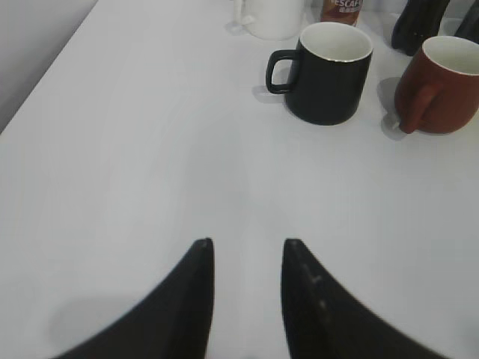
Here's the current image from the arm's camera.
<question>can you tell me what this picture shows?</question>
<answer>a mostly empty white surface with black, reddish-brown and white mugs and a few other items near the top, and two dark gripper fingers at the bottom.</answer>
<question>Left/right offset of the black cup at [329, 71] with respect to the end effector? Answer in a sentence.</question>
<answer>It's 8.7 centimetres to the right.</answer>
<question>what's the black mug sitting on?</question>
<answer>the black mug is sitting on a white tabletop.</answer>
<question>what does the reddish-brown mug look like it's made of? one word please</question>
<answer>ceramic</answer>
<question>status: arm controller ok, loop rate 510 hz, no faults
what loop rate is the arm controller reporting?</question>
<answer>the arm controller is reporting a loop rate of 510 hz.</answer>
